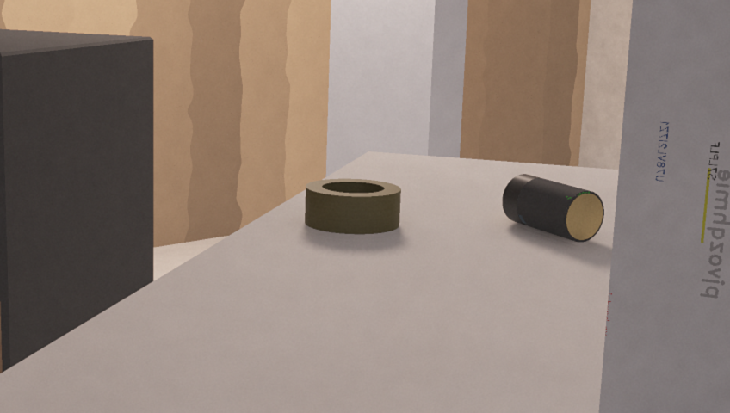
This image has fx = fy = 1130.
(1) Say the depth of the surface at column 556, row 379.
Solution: 365 millimeters
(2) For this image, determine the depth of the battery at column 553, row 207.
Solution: 557 millimeters
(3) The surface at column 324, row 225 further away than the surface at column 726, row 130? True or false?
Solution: True
